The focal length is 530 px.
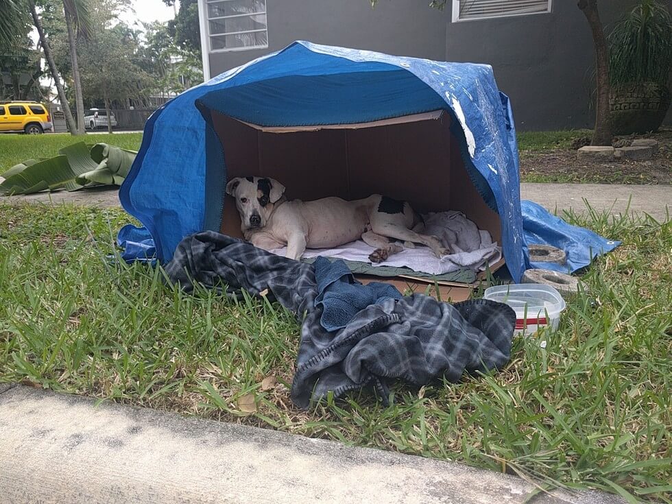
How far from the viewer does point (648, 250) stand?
11.0 feet

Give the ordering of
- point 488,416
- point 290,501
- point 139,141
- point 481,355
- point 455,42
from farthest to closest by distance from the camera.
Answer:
point 139,141
point 455,42
point 481,355
point 488,416
point 290,501

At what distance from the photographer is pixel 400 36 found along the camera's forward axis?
12250 millimetres

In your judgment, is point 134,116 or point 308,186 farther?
point 134,116

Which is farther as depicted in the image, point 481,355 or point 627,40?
point 627,40

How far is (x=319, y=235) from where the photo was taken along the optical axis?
375 cm

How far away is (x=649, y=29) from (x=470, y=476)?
8.41 m

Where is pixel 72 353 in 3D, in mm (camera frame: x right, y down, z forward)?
(-1048, 403, 2092)

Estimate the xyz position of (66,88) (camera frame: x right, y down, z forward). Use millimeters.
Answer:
(-22414, -13591, 43844)

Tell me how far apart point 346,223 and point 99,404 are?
2367 millimetres

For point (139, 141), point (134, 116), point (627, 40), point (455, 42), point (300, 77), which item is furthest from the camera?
point (134, 116)

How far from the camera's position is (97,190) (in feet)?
20.4

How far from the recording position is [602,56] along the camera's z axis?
23.0ft

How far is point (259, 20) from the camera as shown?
13484 millimetres

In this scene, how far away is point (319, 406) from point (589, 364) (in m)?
0.99

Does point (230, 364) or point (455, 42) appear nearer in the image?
point (230, 364)

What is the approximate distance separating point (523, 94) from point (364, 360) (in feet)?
34.9

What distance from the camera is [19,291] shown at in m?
2.64

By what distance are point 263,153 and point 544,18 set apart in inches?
348

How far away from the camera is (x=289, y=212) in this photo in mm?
3627

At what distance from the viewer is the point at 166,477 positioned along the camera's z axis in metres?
1.48

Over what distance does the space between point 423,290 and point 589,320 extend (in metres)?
0.92

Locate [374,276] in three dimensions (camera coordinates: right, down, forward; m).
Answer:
(0.23, 0.15, 3.22)
